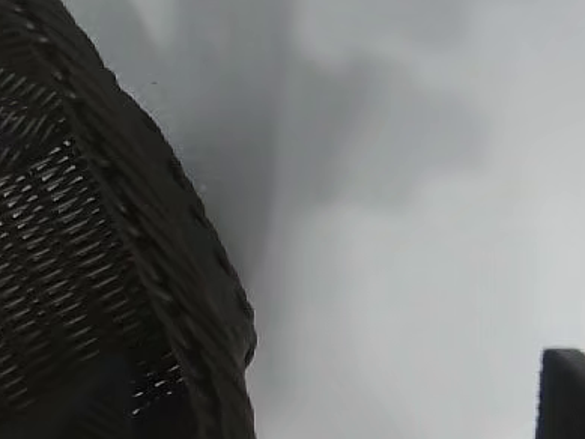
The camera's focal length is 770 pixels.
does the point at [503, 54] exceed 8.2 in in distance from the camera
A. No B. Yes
B
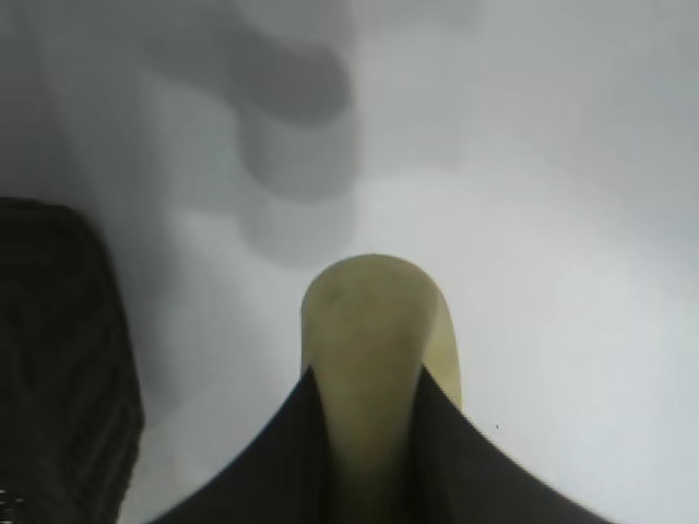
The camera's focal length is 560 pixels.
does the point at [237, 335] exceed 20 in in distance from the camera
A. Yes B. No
B
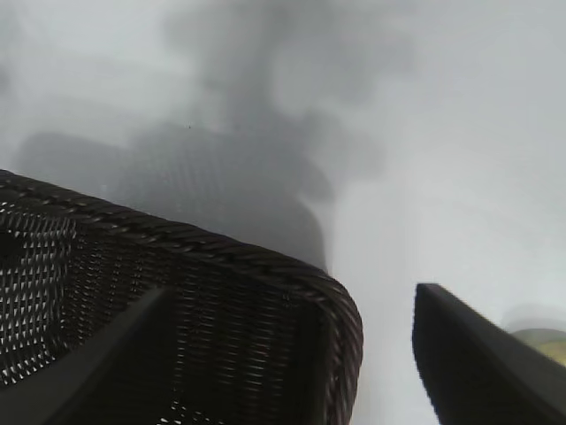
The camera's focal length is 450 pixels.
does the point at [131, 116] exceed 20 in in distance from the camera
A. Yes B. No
B
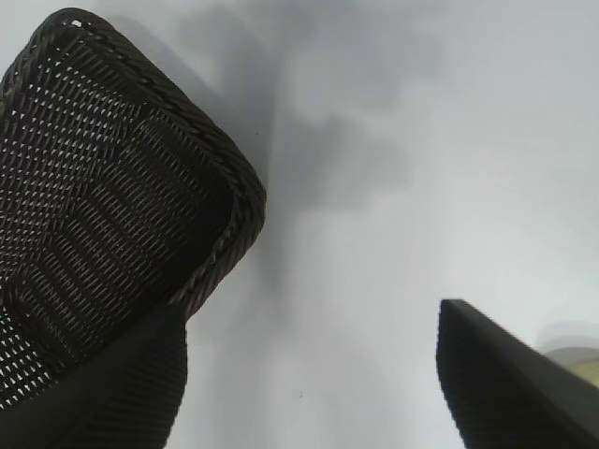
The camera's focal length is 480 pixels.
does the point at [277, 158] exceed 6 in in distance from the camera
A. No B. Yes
B
